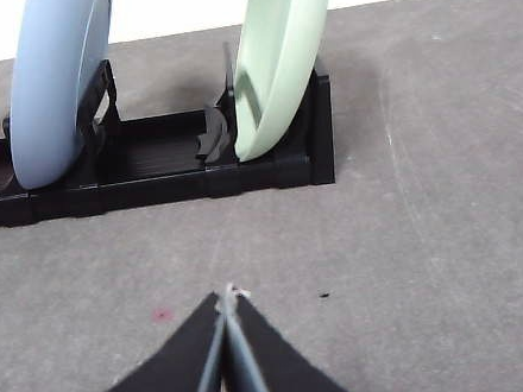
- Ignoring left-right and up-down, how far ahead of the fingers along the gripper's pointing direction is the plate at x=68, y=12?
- approx. 0.202 m
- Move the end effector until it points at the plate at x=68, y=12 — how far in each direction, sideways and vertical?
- left: 0.090 m, then up: 0.062 m
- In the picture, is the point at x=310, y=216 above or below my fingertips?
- above
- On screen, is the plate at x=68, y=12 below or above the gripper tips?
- above
